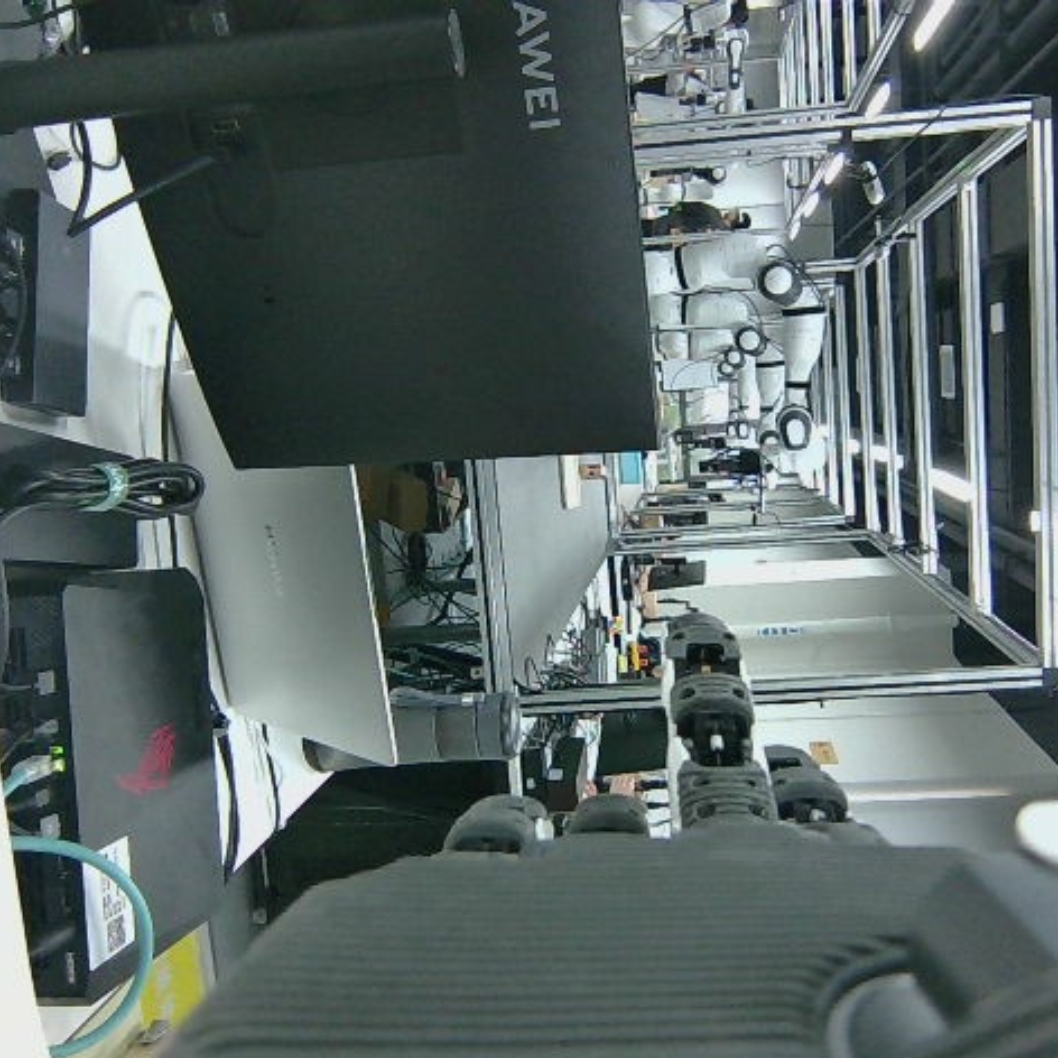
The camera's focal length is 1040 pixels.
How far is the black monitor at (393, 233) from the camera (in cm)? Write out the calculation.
True span ≈ 32.4 cm
Edges: (154, 246), (638, 221)
Apparent span = √((638 - 154)² + (246 - 221)²) = 485 px
Depth = focal length · true span / apparent span = 1040 · 32.4 / 485 = 69.5 cm
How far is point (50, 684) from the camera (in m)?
0.639
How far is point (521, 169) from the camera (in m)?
0.621
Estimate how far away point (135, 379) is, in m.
0.815
